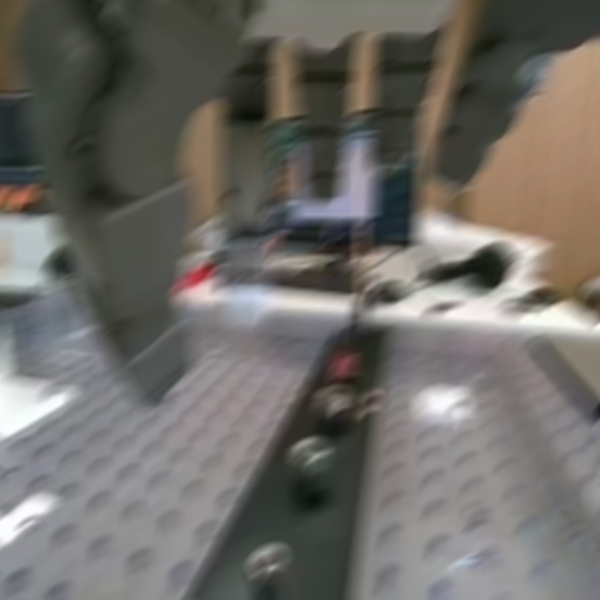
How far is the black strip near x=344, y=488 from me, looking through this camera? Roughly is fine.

The camera is separated from the black strip near x=344, y=488 by 22 cm.

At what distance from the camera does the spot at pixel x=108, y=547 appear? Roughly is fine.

The depth of the spot at pixel x=108, y=547 is 19 cm.

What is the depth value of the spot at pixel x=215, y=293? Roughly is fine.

Relative to the camera, the spot at pixel x=215, y=293 sits at a depth of 101 cm.

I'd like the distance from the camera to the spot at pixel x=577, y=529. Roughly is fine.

In this image, the depth of the spot at pixel x=577, y=529 is roughly 20 cm.

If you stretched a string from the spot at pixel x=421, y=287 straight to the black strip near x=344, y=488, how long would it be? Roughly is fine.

The 3D distance between the spot at pixel x=421, y=287 and the black strip near x=344, y=488 comes to 91 cm.

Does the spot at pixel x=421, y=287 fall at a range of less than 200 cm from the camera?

Yes

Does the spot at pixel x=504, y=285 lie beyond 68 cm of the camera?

Yes

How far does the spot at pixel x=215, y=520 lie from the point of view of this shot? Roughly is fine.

Relative to the camera, the spot at pixel x=215, y=520 sits at a depth of 21 cm.

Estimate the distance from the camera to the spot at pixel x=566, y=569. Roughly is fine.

In this image, the depth of the spot at pixel x=566, y=569 is roughly 18 cm.

